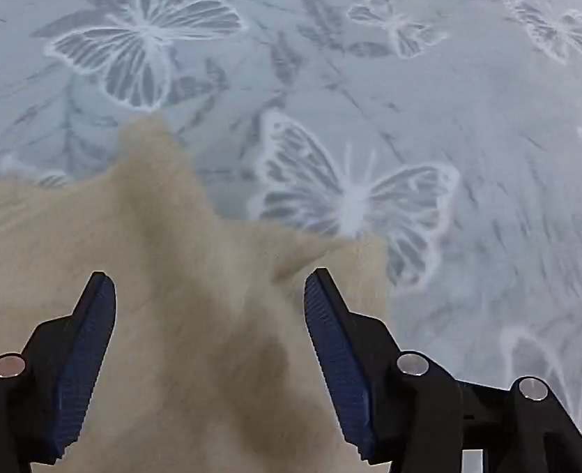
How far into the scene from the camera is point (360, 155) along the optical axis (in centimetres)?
23.3

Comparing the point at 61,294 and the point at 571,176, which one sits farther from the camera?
the point at 571,176

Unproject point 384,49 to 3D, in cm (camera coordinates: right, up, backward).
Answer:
(6.6, 12.0, -26.4)

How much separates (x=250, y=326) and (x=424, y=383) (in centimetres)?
10.7

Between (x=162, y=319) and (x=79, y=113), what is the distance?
14.2 centimetres

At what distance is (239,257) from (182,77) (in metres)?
0.127

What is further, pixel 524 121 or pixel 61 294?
pixel 524 121

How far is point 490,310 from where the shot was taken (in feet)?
0.675

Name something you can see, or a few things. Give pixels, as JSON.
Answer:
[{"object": "sweater", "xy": [152, 153]}]

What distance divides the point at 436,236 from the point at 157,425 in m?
0.161

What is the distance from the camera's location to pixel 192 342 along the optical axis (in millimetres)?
175

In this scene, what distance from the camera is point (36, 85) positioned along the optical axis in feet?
0.777

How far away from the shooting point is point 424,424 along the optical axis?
0.069 m

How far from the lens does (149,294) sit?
18.0 centimetres

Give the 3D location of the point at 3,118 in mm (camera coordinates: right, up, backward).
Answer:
(-184, 72, -226)

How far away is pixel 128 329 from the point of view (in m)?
0.175

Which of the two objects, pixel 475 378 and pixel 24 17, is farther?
pixel 24 17

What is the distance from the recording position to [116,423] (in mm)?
162
